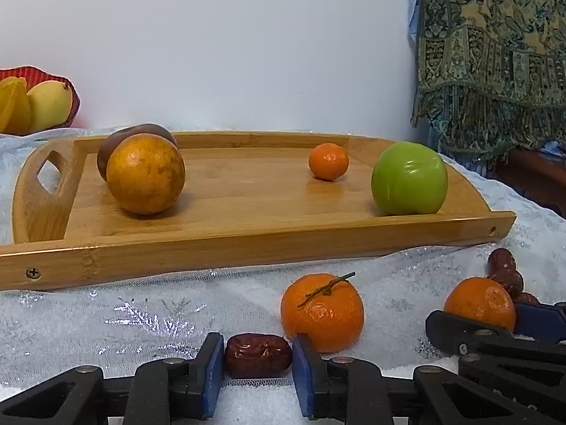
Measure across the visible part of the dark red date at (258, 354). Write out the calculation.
True size ≈ 1.7 cm
Endpoints: (258, 334), (258, 377)
Size in the image = 377 - 334 = 43 px
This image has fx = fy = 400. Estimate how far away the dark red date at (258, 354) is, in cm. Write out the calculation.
Depth = focal length * true size / size in the image = 400 * 1.7 / 43 = 15.8 cm
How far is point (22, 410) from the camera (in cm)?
7.4
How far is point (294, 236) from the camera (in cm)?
22.4
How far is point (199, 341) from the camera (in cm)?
17.6
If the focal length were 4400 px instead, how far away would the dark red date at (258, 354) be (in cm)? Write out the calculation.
Depth = focal length * true size / size in the image = 4400 * 1.7 / 43 = 174.0 cm
